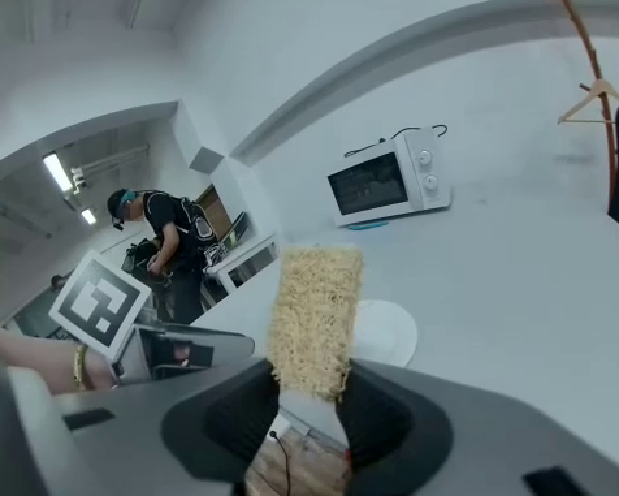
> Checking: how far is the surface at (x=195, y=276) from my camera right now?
119.5 centimeters.
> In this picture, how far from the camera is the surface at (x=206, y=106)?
136.8 centimeters.
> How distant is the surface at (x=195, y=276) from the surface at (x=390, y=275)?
125.3 centimeters.
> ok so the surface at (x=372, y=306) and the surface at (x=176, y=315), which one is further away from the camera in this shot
The surface at (x=176, y=315).
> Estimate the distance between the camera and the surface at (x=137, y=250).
204.2 centimeters.
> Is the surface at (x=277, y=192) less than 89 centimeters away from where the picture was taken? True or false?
False.
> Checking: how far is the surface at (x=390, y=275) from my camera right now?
36.0 centimeters.
